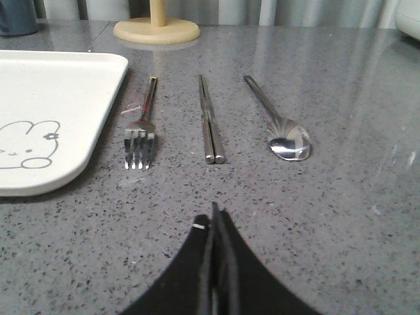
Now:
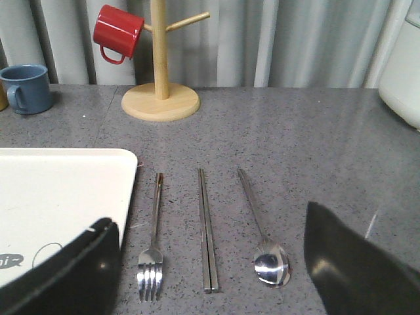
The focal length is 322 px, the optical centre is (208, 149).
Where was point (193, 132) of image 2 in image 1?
[192, 52]
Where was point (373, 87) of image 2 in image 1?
[388, 28]
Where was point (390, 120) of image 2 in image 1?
[409, 48]
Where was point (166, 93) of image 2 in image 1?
[163, 21]
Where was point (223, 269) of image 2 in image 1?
[229, 146]
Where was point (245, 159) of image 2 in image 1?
[251, 70]
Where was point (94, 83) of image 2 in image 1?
[85, 18]
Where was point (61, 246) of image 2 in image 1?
[32, 123]
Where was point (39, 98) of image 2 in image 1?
[22, 17]
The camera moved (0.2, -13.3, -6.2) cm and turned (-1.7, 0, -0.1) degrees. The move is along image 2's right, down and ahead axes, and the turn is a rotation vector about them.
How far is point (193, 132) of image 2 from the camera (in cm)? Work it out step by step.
Same point in image 1: (192, 52)
Lens distortion: small
Without the rotation = (192, 52) rotated by (1.7, 0, 0.1) degrees = (192, 41)
Disparity in y = 41 - 132 = -91 px
Pixels from centre = 41 - 149 = -108 px
Depth = (focal length · move down - pixels from centre · move ahead) / disparity = (322 · (-13.3) - (-108) · (-6.2)) / (-91) = (-4282.6 - 669.6) / (-91) = -4952.2 / (-91) = 54.4 cm
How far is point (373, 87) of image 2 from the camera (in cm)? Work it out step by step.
Same point in image 1: (388, 28)
Lens distortion: small
Without the rotation = (388, 28) rotated by (1.7, 0, 0.1) degrees = (390, 17)
Disparity in y = 17 - 87 = -70 px
Pixels from centre = 17 - 149 = -132 px
Depth = (focal length · move down - pixels from centre · move ahead) / disparity = (322 · (-13.3) - (-132) · (-6.2)) / (-70) = (-4282.6 - 818.4) / (-70) = -5101 / (-70) = 72.9 cm
